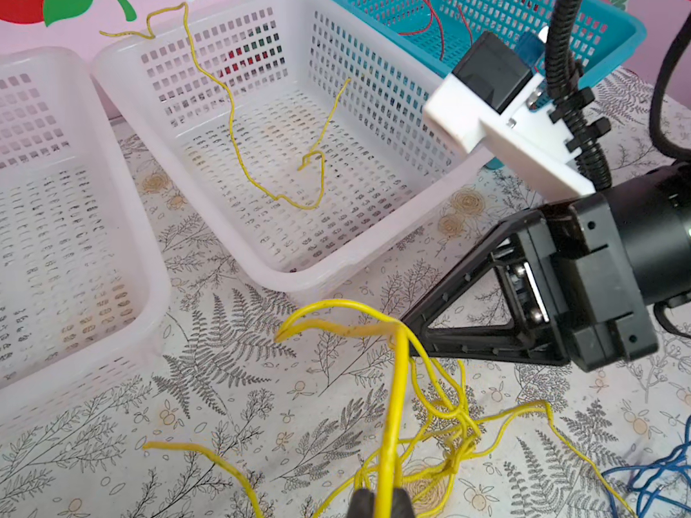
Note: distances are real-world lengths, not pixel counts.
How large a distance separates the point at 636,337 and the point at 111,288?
1.388ft

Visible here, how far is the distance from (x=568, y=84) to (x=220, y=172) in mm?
397

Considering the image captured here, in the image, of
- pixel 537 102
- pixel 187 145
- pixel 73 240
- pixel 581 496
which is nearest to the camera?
pixel 537 102

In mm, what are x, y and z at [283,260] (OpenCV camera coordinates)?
(-59, 3, 437)

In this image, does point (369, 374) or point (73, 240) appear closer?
point (369, 374)

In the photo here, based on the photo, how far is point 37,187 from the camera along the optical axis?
0.50 metres

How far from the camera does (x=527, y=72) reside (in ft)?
0.62

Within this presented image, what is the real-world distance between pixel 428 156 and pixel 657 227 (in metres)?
0.31

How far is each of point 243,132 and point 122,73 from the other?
13.2 cm

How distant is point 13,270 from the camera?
1.447 feet

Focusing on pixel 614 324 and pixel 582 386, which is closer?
pixel 614 324

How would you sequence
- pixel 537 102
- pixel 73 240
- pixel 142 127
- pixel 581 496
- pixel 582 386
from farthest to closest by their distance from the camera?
pixel 73 240
pixel 142 127
pixel 582 386
pixel 581 496
pixel 537 102

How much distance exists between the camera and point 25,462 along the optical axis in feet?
1.15

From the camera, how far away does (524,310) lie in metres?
0.20

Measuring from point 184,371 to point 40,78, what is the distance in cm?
32.1

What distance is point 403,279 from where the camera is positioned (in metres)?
0.43

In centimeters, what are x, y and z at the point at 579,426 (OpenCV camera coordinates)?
(19.8, 13.3, 34.7)

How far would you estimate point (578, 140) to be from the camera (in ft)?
0.65

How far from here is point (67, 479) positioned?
344mm

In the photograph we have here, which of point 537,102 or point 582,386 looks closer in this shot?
point 537,102

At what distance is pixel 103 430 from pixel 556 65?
39.4 cm

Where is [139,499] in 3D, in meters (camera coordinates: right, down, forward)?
(-0.150, 0.167, 0.334)

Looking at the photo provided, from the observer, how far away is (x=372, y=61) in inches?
19.14
